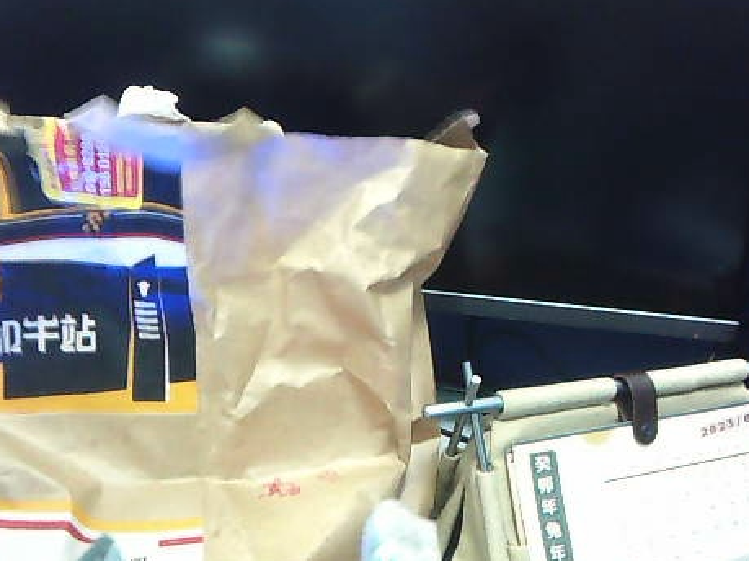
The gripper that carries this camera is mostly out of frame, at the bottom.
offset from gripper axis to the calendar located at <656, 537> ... Right: 196mm, then down: 267mm.
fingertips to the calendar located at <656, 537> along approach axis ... 211mm.
